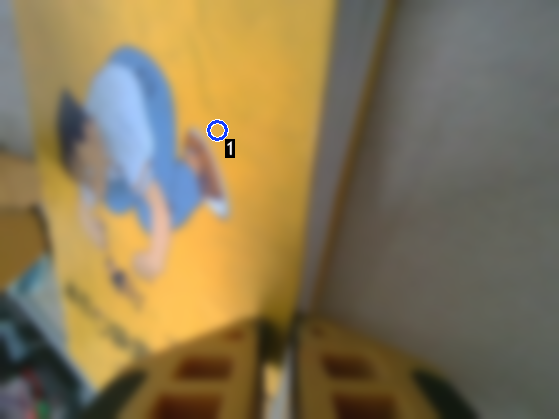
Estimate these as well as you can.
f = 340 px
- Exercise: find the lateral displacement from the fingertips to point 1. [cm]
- Left: 1.7 cm
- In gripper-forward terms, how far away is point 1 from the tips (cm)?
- 1.6 cm
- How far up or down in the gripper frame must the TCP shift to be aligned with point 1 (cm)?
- Up: 5.3 cm
